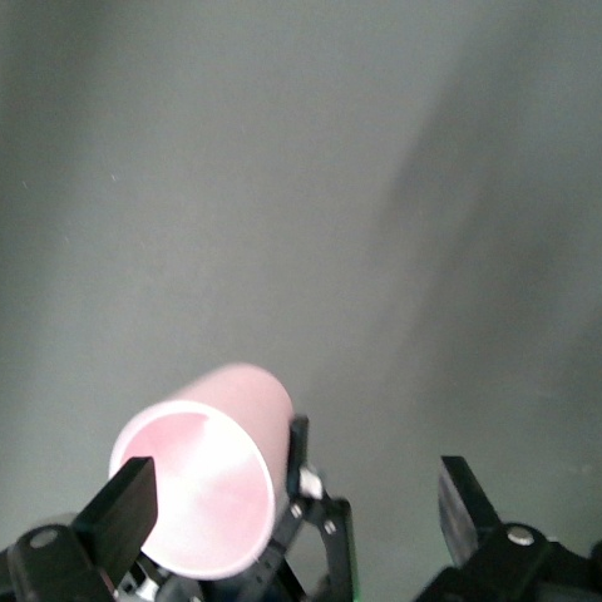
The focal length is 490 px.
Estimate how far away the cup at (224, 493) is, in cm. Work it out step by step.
Real size: about 9.1 cm
Edges: (179, 391), (254, 561)
Size in the image = sqrt((254 - 179)^2 + (561 - 391)^2) = 186 px
Distance from the camera = focal length * real size / size in the image = 490 * 9.1 / 186 = 24.0 cm
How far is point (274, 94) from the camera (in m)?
0.510
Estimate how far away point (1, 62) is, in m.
0.506
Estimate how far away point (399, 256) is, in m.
0.573
